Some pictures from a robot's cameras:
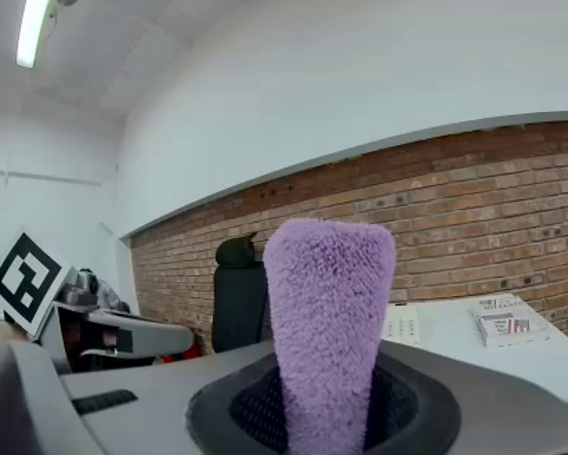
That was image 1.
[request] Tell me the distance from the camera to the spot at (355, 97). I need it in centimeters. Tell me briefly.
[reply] Depth: 77.2cm.
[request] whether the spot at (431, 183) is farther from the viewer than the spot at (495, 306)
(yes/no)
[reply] Yes.
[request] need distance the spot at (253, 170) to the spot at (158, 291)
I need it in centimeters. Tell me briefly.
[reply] I'd say 177.0cm.
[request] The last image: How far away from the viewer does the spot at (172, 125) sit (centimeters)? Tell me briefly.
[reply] That's 165.3cm.
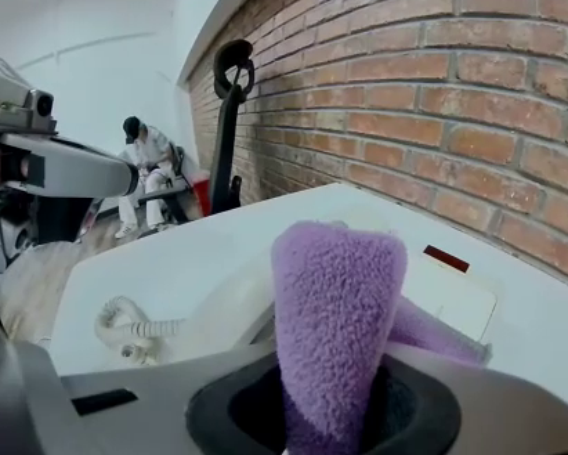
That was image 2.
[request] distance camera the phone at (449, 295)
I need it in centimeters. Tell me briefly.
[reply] The camera is 11.1cm from the phone at (449, 295).
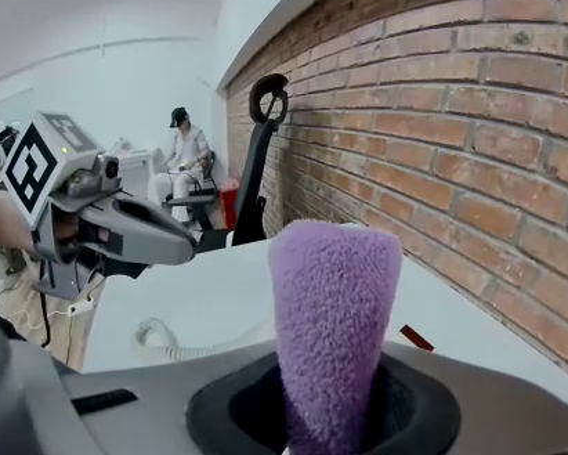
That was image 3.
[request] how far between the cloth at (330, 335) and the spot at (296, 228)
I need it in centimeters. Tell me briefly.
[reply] About 3.5cm apart.
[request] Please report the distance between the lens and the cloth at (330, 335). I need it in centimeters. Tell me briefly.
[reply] The camera is 5.6cm from the cloth at (330, 335).
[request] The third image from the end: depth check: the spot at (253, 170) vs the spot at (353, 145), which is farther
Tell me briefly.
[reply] The spot at (253, 170), by depth.
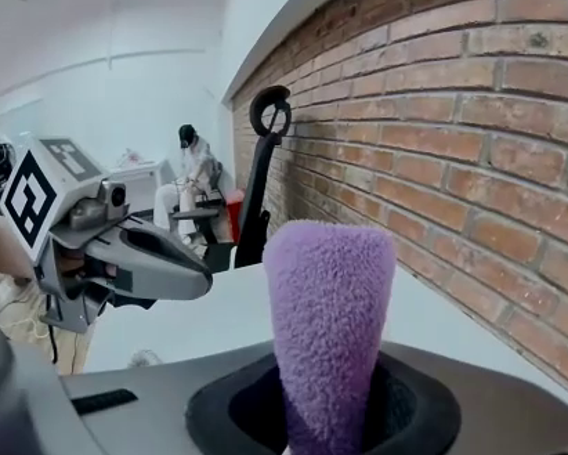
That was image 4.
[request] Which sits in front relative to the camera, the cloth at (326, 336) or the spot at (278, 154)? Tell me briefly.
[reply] The cloth at (326, 336), by the look of it.
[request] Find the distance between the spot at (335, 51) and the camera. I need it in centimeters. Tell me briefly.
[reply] The depth is 50.8cm.
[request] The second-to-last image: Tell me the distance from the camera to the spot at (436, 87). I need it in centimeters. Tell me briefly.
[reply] Around 27.8cm.
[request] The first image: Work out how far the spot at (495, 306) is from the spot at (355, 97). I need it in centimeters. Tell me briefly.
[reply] About 94.8cm apart.
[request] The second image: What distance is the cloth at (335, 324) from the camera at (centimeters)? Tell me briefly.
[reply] 5.5cm, roughly.
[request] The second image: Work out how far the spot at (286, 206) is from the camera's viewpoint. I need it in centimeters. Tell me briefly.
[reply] 42.4cm.
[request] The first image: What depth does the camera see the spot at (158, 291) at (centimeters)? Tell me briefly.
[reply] 203.6cm, roughly.
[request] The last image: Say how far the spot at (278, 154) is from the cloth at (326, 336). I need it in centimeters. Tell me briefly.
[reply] About 111.5cm, straight-line.
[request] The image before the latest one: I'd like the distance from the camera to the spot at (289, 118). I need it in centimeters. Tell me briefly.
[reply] Approximately 87.1cm.
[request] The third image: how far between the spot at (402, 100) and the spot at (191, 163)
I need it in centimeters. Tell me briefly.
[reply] I get 237.6cm.
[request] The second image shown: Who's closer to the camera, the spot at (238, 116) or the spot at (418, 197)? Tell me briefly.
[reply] I'd say the spot at (418, 197).
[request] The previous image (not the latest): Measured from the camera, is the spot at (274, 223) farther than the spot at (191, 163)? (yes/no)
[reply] No.
